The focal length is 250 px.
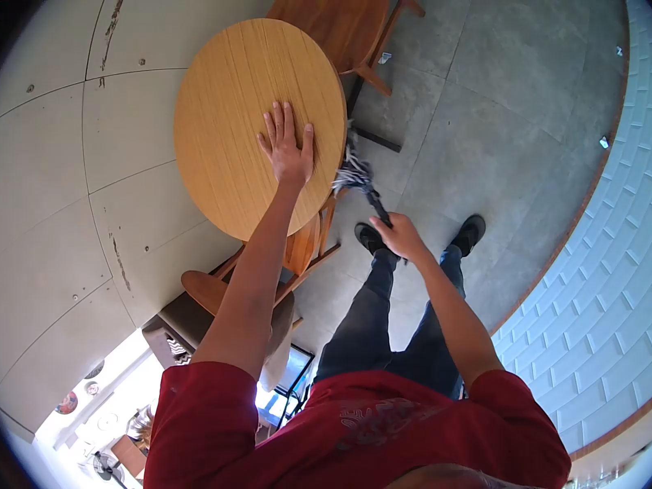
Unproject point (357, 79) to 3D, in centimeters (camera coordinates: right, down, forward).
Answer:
(13.2, -74.7, 95.5)

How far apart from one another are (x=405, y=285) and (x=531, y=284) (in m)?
0.740

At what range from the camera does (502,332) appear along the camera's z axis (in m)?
1.037

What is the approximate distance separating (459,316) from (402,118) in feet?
2.971

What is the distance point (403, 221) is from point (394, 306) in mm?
1158

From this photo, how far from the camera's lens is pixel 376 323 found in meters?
0.726

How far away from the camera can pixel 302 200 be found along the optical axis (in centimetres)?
54.6

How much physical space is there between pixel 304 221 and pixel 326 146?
182 mm

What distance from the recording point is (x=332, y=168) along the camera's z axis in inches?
18.87

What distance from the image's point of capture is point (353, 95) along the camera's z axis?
39.29 inches

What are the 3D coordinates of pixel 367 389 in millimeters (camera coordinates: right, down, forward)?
(80, 298, 450)

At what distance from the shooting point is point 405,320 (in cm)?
148.5

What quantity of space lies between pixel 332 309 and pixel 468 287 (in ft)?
3.095

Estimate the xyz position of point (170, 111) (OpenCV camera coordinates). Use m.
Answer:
(-0.523, -0.433, 0.622)

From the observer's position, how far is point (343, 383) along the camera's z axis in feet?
1.557

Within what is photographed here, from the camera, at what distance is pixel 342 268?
151.0 cm

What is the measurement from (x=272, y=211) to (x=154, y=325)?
2510 millimetres

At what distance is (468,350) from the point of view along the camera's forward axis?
0.375 meters
